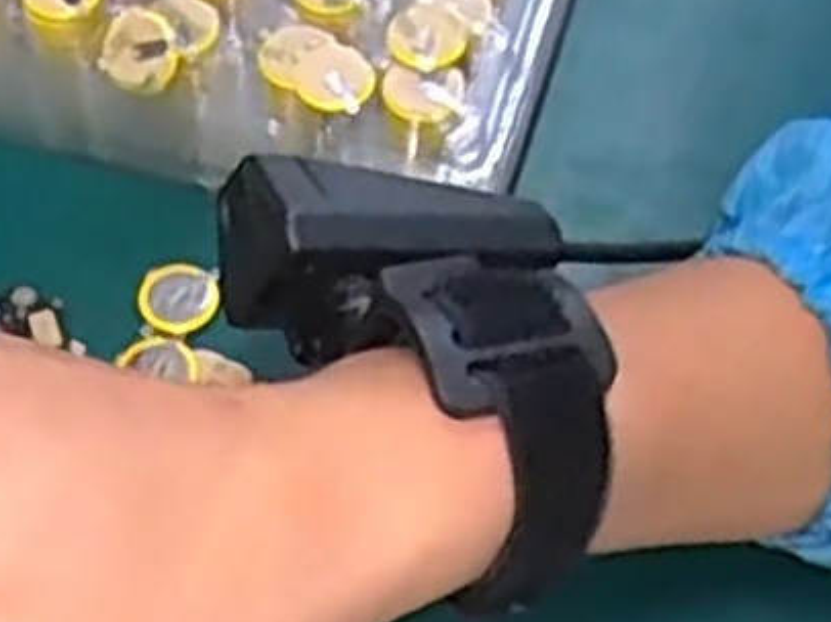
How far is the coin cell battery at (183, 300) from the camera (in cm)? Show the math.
Endpoints: (136, 300), (220, 300)
Real size ~ 2.1 cm
Apparent size = 220 - 136 = 84 px
Focal length ~ 1470 px
Depth = focal length * real size / apparent size = 1470 * 2.1 / 84 = 36.8 cm
